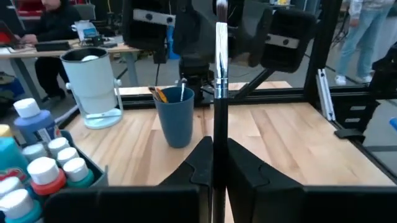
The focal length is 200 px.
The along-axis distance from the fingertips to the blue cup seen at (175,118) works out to 28.3 centimeters.
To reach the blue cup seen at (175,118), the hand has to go left.
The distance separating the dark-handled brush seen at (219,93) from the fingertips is 3.3 centimeters.
